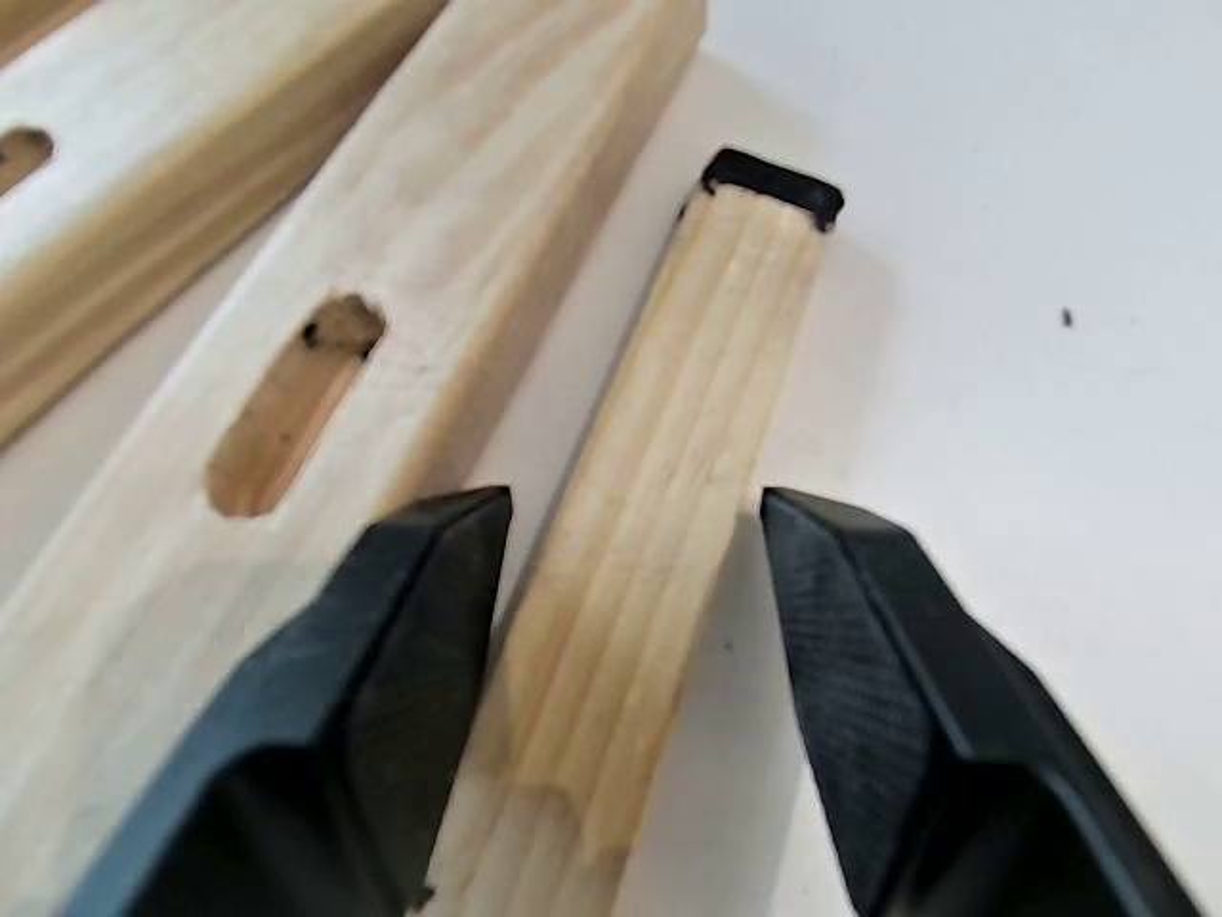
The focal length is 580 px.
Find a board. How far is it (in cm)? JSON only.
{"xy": [440, 237], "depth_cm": 9.0}
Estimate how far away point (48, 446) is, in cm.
9.4
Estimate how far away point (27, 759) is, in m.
0.069
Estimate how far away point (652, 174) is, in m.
0.120
